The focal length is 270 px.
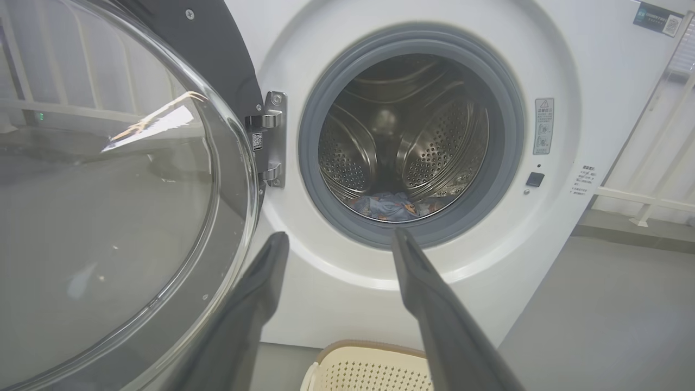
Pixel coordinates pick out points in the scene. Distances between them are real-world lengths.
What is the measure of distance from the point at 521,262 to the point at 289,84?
456 mm

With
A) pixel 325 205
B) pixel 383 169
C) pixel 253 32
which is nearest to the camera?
pixel 253 32

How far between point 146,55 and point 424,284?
21.0 centimetres

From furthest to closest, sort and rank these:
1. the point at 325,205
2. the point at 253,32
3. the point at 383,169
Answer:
the point at 383,169
the point at 325,205
the point at 253,32

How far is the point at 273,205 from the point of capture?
0.414m

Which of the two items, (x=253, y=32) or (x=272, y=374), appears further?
(x=272, y=374)

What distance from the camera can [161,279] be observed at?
0.243 m

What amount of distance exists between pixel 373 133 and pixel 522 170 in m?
0.382

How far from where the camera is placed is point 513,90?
33.7 cm

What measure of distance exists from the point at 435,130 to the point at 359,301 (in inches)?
17.45

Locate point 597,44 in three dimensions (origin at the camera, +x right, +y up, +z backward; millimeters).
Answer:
(301, 175, -301)

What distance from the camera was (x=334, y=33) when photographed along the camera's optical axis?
315 millimetres

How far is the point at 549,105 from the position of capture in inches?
13.62

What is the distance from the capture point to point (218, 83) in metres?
0.240

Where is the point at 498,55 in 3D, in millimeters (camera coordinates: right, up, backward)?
(188, 166, -322)

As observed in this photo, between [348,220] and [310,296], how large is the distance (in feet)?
0.530

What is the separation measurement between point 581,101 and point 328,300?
0.481m

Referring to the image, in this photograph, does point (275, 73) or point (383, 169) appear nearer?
point (275, 73)

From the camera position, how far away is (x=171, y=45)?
0.636ft

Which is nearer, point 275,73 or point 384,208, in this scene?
point 275,73

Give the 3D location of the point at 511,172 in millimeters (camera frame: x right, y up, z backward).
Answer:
(242, 24, -387)

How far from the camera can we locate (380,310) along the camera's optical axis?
19.12 inches

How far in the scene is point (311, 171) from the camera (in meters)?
0.389
